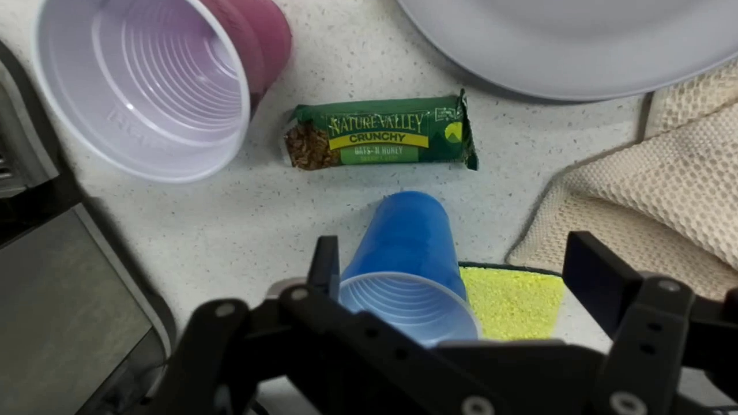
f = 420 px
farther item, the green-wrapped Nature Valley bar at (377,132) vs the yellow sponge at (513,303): the yellow sponge
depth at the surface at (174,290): 40 cm
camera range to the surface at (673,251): 30 cm
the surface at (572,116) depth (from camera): 27 cm
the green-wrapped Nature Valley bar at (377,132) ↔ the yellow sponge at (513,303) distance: 18 cm
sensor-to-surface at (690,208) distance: 27 cm
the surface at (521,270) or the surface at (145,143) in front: the surface at (145,143)
